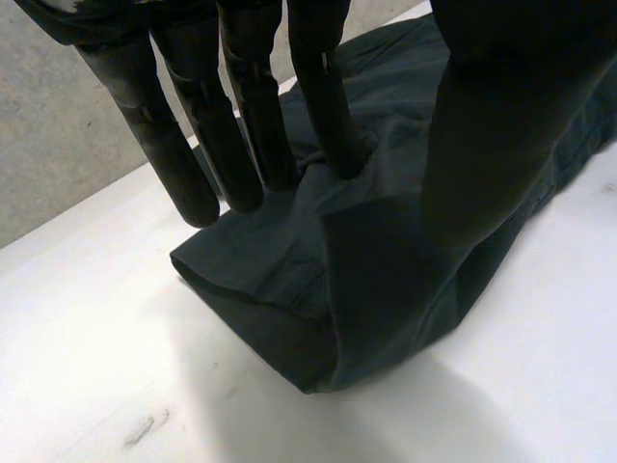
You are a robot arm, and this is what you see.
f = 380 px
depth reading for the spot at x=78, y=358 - 271 mm
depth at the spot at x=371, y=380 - 174 mm
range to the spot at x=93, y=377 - 246 mm
